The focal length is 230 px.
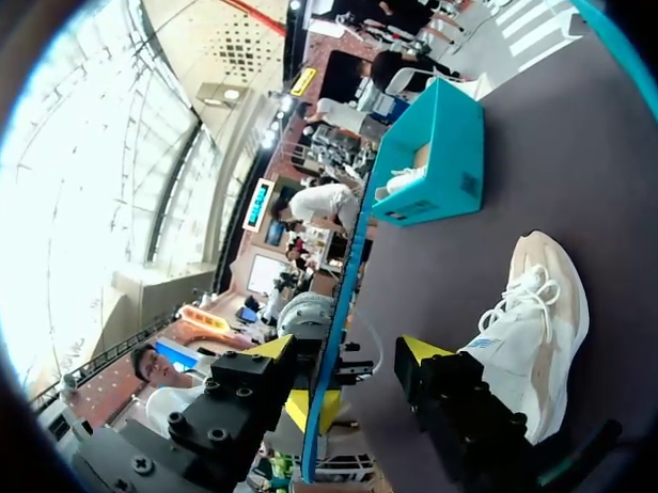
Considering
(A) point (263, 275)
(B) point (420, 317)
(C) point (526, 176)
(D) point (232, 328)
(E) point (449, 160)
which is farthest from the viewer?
(A) point (263, 275)

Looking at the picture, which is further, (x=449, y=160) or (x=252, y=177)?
(x=252, y=177)

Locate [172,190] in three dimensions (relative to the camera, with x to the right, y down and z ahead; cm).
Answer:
(-431.8, -155.9, 495.3)

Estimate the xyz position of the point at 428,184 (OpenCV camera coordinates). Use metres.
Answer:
(0.171, -0.110, 0.352)

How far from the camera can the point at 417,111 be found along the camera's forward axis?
51.1cm

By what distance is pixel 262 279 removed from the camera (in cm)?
648.8

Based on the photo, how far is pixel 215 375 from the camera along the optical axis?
0.228 ft

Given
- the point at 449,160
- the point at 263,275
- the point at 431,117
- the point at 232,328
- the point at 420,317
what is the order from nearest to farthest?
the point at 449,160, the point at 420,317, the point at 431,117, the point at 232,328, the point at 263,275

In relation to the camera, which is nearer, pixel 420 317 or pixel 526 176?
pixel 526 176

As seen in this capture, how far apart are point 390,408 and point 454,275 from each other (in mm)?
355

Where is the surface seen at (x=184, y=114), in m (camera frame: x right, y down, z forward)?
(-4.107, -3.673, 4.501)

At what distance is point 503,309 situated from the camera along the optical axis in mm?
189

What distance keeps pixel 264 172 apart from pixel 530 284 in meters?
7.313

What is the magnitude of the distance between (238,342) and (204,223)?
13.556 feet

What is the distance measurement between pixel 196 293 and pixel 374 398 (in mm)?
7124

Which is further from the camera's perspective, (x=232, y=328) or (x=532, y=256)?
(x=232, y=328)

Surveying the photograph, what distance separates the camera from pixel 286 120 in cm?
595.5

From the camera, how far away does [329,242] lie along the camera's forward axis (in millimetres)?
2615

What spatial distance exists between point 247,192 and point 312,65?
4.499 meters

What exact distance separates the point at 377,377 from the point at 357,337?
24.8 centimetres

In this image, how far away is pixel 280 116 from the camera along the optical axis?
5947 mm

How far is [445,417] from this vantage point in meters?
0.047

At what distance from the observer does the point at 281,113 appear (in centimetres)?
589.3
